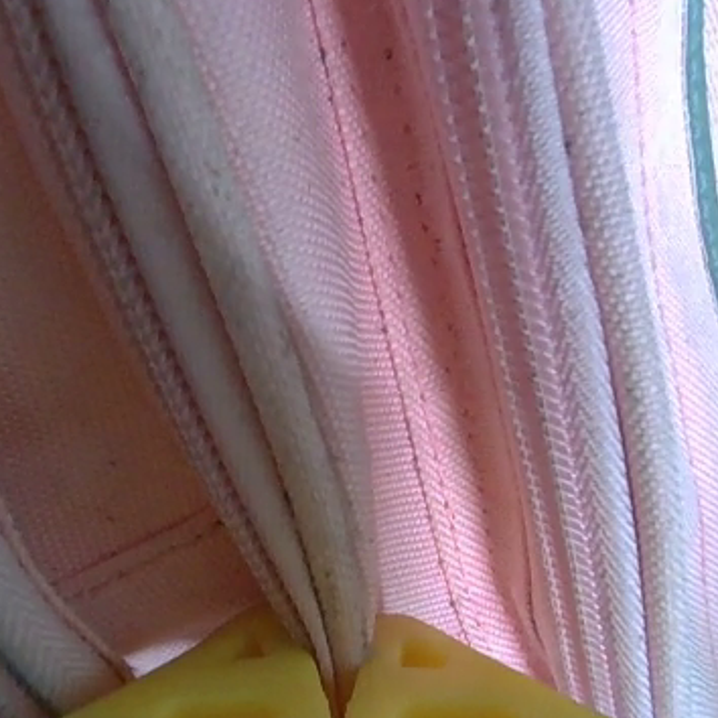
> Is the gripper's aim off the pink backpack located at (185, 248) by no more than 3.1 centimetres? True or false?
False.
